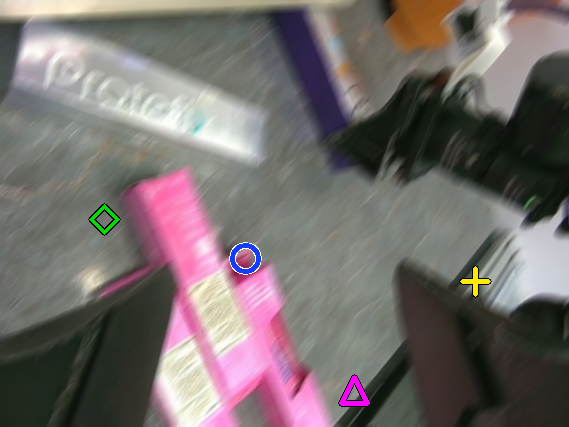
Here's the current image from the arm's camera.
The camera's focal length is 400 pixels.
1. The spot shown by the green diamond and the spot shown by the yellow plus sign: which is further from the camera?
Looks like the spot shown by the yellow plus sign.
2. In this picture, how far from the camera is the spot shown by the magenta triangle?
Close to 0.412 metres.
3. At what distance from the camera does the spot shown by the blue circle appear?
0.335 metres from the camera.
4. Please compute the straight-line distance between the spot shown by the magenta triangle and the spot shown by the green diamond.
About 0.302 metres, straight-line.
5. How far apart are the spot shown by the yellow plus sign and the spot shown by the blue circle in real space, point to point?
It's about 0.469 metres.
